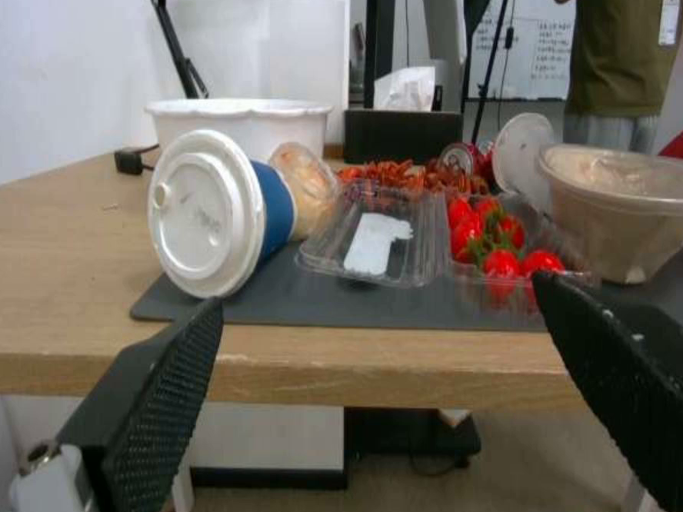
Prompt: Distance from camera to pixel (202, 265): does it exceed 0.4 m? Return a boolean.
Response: false

